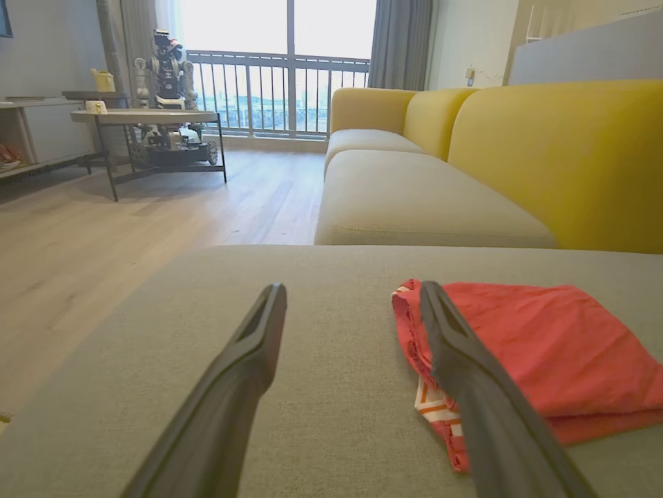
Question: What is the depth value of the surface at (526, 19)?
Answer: 167.7 cm.

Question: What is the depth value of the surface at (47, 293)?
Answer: 111.5 cm.

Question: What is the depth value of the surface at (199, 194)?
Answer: 216.1 cm.

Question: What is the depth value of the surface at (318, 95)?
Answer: 384.2 cm.

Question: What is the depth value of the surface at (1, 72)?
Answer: 215.3 cm.

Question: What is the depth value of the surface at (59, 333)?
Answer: 94.2 cm.

